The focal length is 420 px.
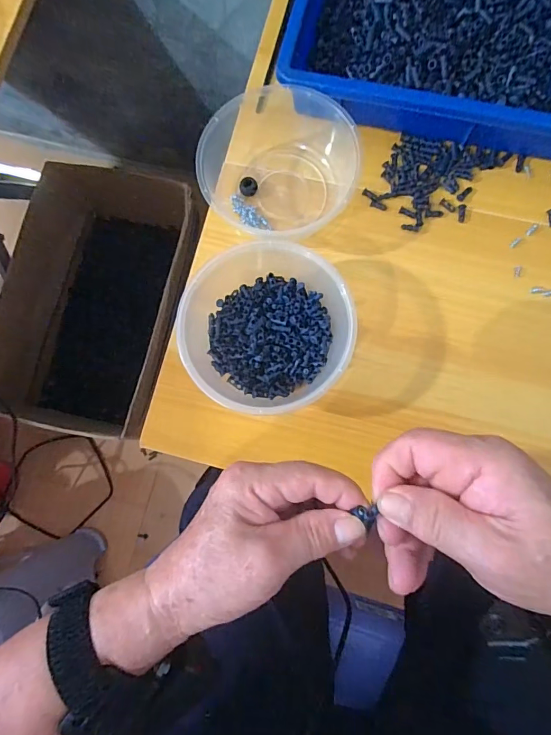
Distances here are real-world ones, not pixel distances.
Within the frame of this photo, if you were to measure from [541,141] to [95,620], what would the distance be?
51.0cm

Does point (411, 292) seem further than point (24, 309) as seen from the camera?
No

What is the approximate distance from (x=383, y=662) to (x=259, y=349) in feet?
1.111

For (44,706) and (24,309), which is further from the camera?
(24,309)

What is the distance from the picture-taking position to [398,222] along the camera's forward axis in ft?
1.324

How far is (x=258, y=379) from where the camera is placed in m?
0.372

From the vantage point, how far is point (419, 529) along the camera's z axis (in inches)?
8.22

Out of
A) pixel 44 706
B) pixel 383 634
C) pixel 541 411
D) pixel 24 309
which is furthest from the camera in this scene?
pixel 24 309

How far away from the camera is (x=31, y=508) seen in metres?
0.906

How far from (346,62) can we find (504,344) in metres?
0.313

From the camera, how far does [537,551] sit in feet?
0.600

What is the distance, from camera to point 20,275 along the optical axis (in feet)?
2.678

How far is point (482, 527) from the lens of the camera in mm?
193

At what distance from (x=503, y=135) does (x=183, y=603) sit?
0.471 metres

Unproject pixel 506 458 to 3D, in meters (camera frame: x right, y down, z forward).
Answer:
(0.108, 0.042, 0.196)

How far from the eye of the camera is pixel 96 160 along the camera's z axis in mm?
1066

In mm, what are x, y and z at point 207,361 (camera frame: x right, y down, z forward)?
(-61, -5, 379)

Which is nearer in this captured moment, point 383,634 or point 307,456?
point 307,456

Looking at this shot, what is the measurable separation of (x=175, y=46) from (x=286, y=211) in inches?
18.28

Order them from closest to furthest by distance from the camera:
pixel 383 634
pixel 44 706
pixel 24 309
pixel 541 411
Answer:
pixel 44 706, pixel 541 411, pixel 383 634, pixel 24 309

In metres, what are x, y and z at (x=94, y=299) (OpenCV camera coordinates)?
(-0.417, -0.158, 0.967)

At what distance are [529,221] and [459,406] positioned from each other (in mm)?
187

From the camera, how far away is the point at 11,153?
42.07 inches
